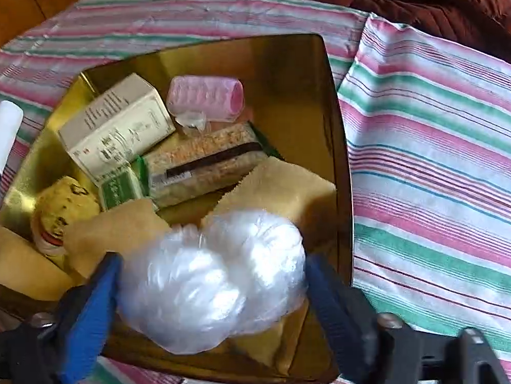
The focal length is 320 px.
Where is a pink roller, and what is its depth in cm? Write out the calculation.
Location: (205, 96)
Edge pixels: (166, 104), (244, 108)
Size in the image = sqrt((244 - 166)^2 + (108 - 104)^2) = 78 px
Real size: about 7.2 cm
Depth = focal length * real size / size in the image = 320 * 7.2 / 78 = 29.5 cm
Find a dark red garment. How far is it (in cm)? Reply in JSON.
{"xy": [452, 7], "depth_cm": 33.7}
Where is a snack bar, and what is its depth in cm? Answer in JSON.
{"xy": [205, 165], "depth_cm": 24.2}
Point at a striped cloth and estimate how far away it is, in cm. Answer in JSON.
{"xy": [477, 146], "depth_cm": 21.3}
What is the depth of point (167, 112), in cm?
29.0
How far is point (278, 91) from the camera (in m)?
0.30
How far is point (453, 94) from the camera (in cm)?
25.0
